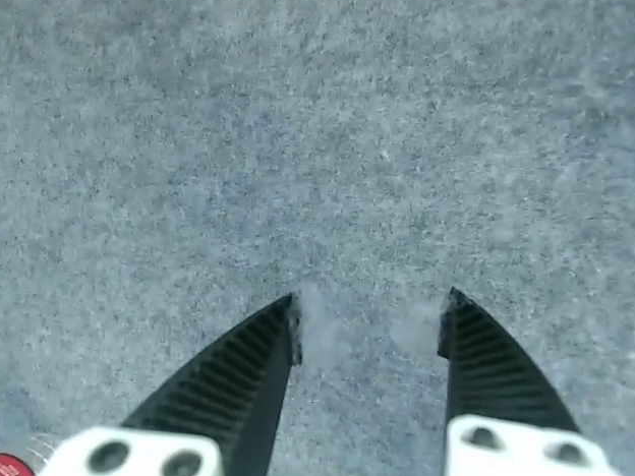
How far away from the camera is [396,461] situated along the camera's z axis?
22.8cm

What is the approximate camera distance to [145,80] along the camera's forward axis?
0.247 meters

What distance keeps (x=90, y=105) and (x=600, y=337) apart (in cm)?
28.1

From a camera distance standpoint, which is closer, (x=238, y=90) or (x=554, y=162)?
(x=554, y=162)

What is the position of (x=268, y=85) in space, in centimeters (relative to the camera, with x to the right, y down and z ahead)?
(-2.4, -7.4, 22.5)

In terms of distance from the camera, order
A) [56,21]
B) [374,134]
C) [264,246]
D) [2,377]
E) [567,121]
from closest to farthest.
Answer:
[567,121]
[374,134]
[264,246]
[56,21]
[2,377]

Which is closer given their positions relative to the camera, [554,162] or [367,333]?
[554,162]

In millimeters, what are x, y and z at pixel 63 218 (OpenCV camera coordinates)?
(-153, -12, 277)

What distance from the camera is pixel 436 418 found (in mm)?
219

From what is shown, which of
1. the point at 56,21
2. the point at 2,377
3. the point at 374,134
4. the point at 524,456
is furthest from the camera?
the point at 2,377

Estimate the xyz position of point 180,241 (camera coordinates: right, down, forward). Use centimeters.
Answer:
(-7.5, 0.2, 25.3)

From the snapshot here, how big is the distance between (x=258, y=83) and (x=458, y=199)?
0.111 metres

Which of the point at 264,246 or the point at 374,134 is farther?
the point at 264,246

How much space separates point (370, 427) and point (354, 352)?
39 millimetres

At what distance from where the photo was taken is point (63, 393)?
0.972 feet

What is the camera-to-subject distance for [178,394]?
0.093 meters

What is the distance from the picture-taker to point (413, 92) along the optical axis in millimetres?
204

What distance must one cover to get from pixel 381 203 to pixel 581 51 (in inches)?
3.92

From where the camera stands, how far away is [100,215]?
10.57 inches

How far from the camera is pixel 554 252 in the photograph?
19.3 cm

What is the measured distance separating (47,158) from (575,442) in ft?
0.976

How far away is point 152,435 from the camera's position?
3.09 inches

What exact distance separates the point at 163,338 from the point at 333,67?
175mm
